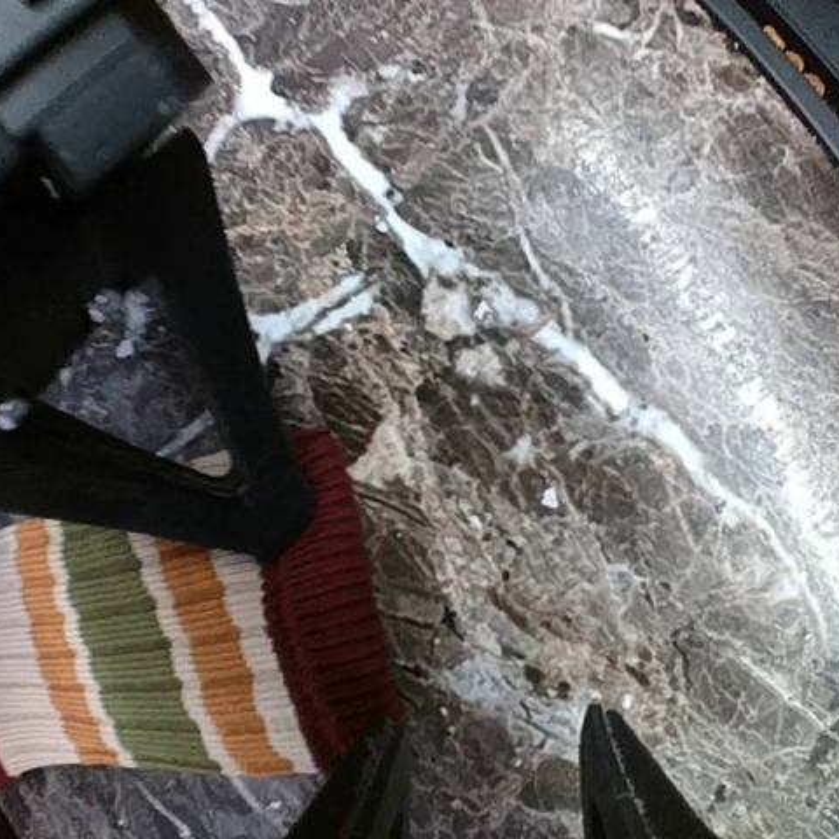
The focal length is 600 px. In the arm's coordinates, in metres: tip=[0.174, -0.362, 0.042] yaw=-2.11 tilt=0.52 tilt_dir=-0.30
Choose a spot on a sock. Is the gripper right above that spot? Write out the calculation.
Sock: at (98, 647)
Spot straight below the gripper: (513, 684)
Offset right in the image ≈ -0.108 m
Offset up in the image ≈ -0.001 m
Image right, in the arm's axes = (cos(yaw), sin(yaw)) = (cos(-2.11), sin(-2.11)) = (-0.513, -0.858)
Image up, in the arm's axes = (-sin(yaw), cos(yaw)) = (0.858, -0.513)
Move = offset right × image right + offset up × image up = -0.108 × (-0.513, -0.858) + (-0.001) × (0.858, -0.513) = (0.055, 0.093) m
New position = tip + move = (0.174, -0.362) + (0.055, 0.093) = (0.229, -0.269) m
Length of the move = √(0.055² + 0.093²) = 0.108 m
Lined up (within 0.02 m)? 0.108 ≥ 0.02, so no
